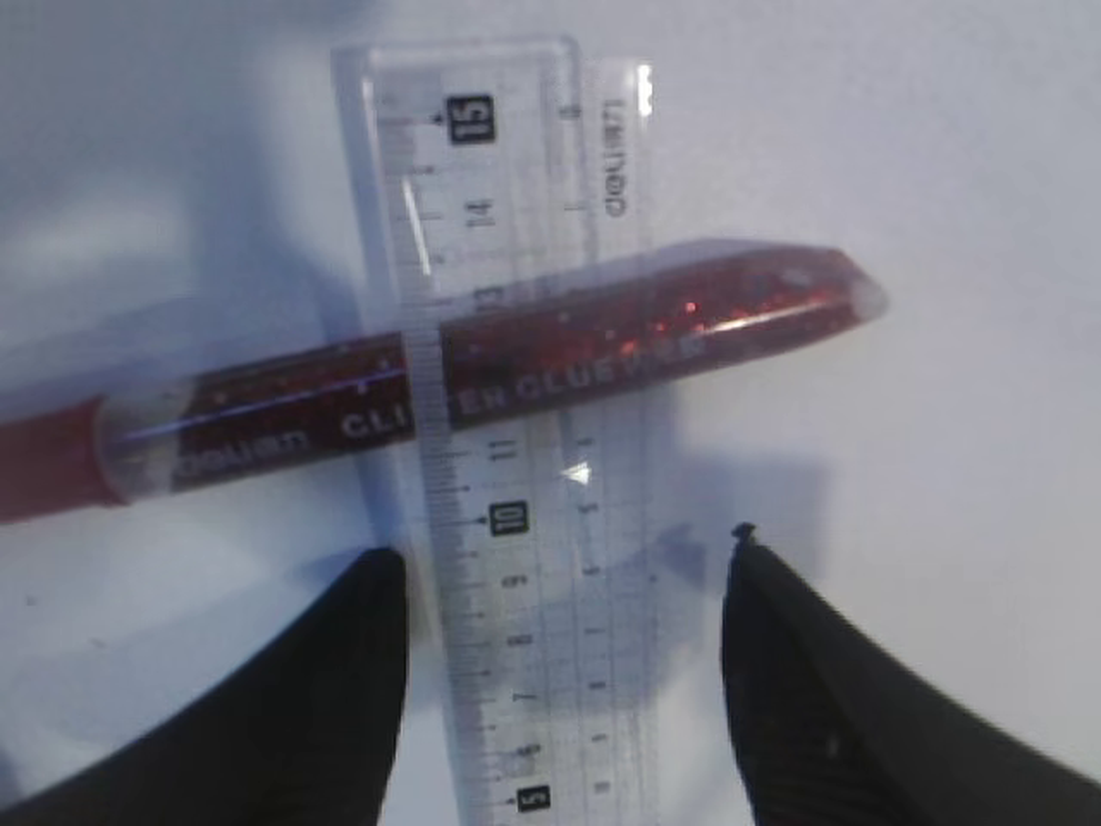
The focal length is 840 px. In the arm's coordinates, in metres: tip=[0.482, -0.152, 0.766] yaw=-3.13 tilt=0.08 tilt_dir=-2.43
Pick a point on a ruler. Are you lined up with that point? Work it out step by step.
Ruler: at (544, 623)
Where the gripper would land: (567, 607)
Gap right in the image ≈ -0.004 m
Gap up in the image ≈ 0.000 m
Image right, in the arm's axes = (cos(yaw), sin(yaw)) = (cos(-3.13), sin(-3.13)) = (-1.000, -0.012)
Image up, in the arm's axes = (-sin(yaw), cos(yaw)) = (0.012, -1.000)
Move = gap right × image right + gap up × image up = -0.004 × (-1.000, -0.012) + 0.000 × (0.012, -1.000) = (0.004, 0.000) m
Target = tip + move = (0.482, -0.152) + (0.004, 0.000) = (0.486, -0.152) m
Distance to move = √(0.004² + 0.000²) = 0.004 m
Lined up (within 0.02 m)? 0.004 < 0.02, so yes
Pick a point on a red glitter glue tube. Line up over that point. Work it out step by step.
Red glitter glue tube: at (224, 425)
Where the gripper would land: (567, 607)
Gap right in the image ≈ -0.042 m
Gap up in the image ≈ 0.031 m
Image right, in the arm's axes = (cos(yaw), sin(yaw)) = (cos(-3.13), sin(-3.13)) = (-1.000, -0.012)
Image up, in the arm's axes = (-sin(yaw), cos(yaw)) = (0.012, -1.000)
Move = gap right × image right + gap up × image up = -0.042 × (-1.000, -0.012) + 0.031 × (0.012, -1.000) = (0.042, -0.030) m
Target = tip + move = (0.482, -0.152) + (0.042, -0.030) = (0.524, -0.182) m
Distance to move = √(0.042² + (-0.030)²) = 0.052 m
Lined up to begin with (within 0.02 m)? 0.052 ≥ 0.02, so no
